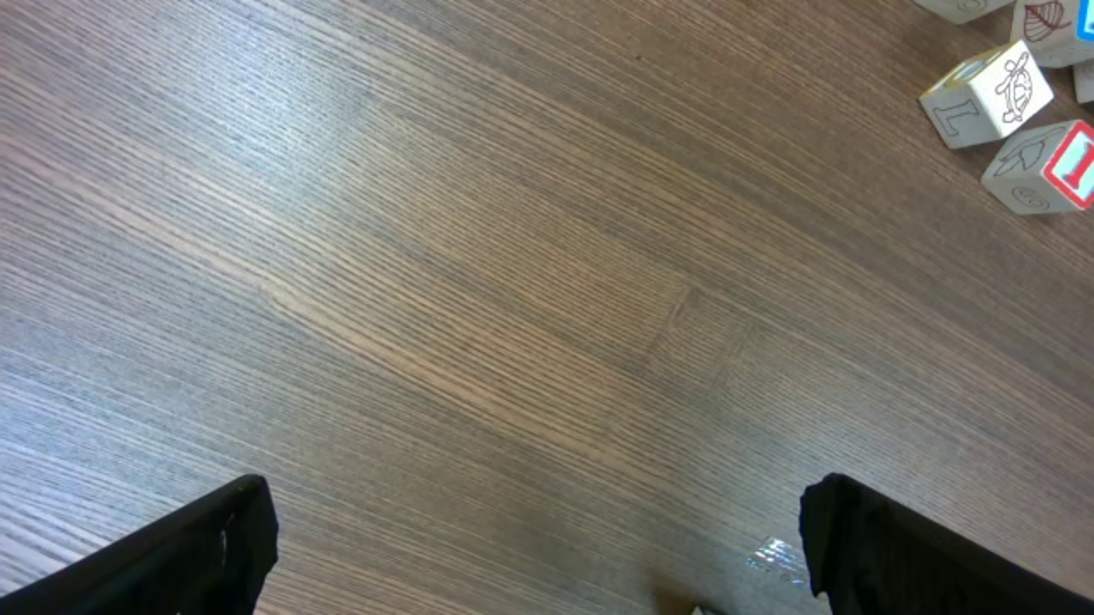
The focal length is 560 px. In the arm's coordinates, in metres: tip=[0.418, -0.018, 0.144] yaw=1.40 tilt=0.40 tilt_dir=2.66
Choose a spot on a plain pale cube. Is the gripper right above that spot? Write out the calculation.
Plain pale cube: at (994, 91)
Where the gripper would land: (500, 357)
Gap right in the picture ~ 0.208 m
Gap up in the picture ~ 0.117 m
Picture right, in the arm's axes = (cos(yaw), sin(yaw)) = (cos(1.40), sin(1.40)) = (0.170, 0.985)
Picture up, in the arm's axes = (-sin(yaw), cos(yaw)) = (-0.985, 0.170)
Move = gap right * picture right + gap up * picture up = 0.208 * (0.170, 0.985) + 0.117 * (-0.985, 0.170) = (-0.080, 0.225) m
Goal = tip + move = (0.418, -0.018) + (-0.080, 0.225) = (0.338, 0.207) m
Length of the move = sqrt((-0.080)**2 + 0.225**2) = 0.239 m
Lined up (within 0.02 m)? 0.239 >= 0.02, so no
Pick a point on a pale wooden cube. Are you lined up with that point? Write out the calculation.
Pale wooden cube: at (1038, 176)
Where the gripper would land: (500, 357)
Gap right in the picture ~ 0.238 m
Gap up in the picture ~ 0.083 m
Picture right, in the arm's axes = (cos(yaw), sin(yaw)) = (cos(1.40), sin(1.40)) = (0.170, 0.985)
Picture up, in the arm's axes = (-sin(yaw), cos(yaw)) = (-0.985, 0.170)
Move = gap right * picture right + gap up * picture up = 0.238 * (0.170, 0.985) + 0.083 * (-0.985, 0.170) = (-0.041, 0.249) m
Goal = tip + move = (0.418, -0.018) + (-0.041, 0.249) = (0.377, 0.231) m
Length of the move = sqrt((-0.041)**2 + 0.249**2) = 0.252 m
Lined up (within 0.02 m)? 0.252 >= 0.02, so no
